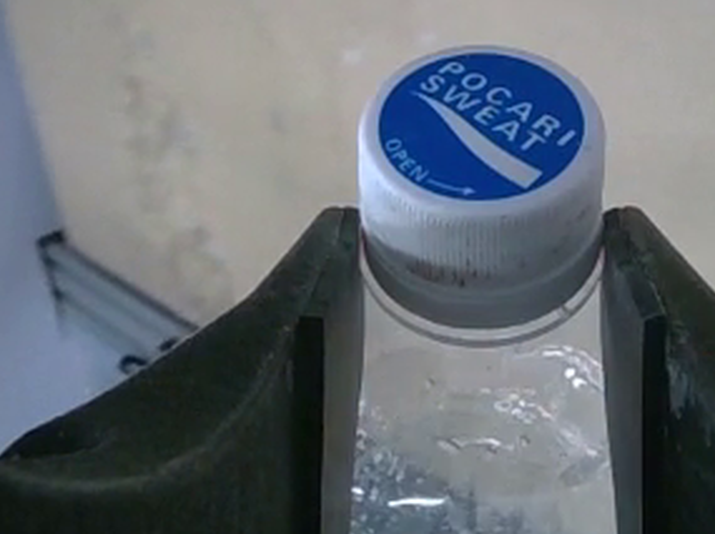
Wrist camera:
Q1. Give your best guess for how wide the white cap is.
A1. I'd put it at 0.028 m.

